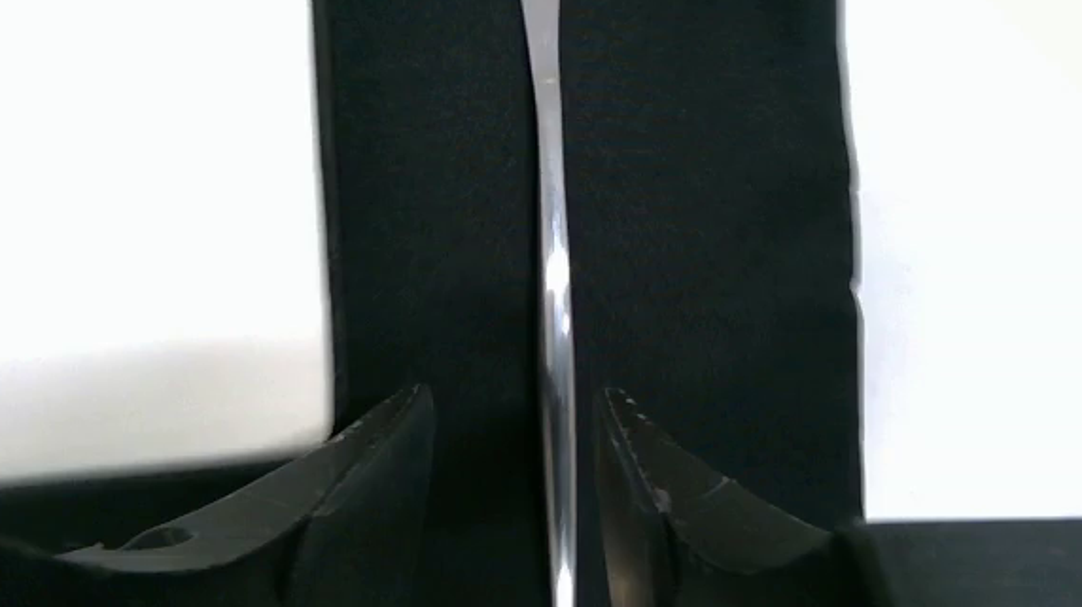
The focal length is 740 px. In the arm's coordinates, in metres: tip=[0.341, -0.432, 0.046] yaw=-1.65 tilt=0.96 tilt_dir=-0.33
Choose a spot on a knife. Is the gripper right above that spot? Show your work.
Knife: pixel (555, 294)
Where the gripper would land: (496, 396)
Error right in the image ~ 0.013 m
Error up in the image ~ 0.023 m
Image right, in the arm's axes = (cos(yaw), sin(yaw)) = (cos(-1.65), sin(-1.65)) = (-0.079, -0.997)
Image up, in the arm's axes = (-sin(yaw), cos(yaw)) = (0.997, -0.079)
Move = error right * image right + error up * image up = 0.013 * (-0.079, -0.997) + 0.023 * (0.997, -0.079) = (0.022, -0.015) m
Goal = tip + move = (0.341, -0.432) + (0.022, -0.015) = (0.363, -0.447) m
Distance to move = sqrt(0.022**2 + (-0.015)**2) = 0.027 m
Lined up (within 0.02 m)? 0.027 >= 0.02, so no
